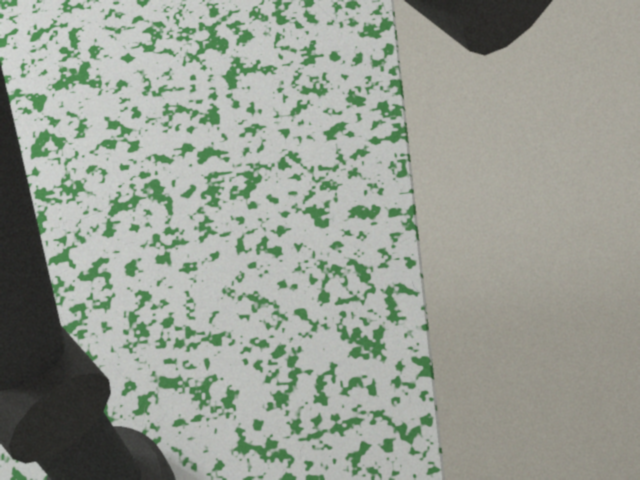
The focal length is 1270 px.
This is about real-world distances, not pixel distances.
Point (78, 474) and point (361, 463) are 19 cm apart.
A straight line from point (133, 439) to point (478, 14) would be 43 cm long.
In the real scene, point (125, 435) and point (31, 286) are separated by 26 cm, point to point.
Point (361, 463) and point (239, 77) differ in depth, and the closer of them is point (361, 463).
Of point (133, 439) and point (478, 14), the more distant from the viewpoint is point (133, 439).
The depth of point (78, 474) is 70 cm.
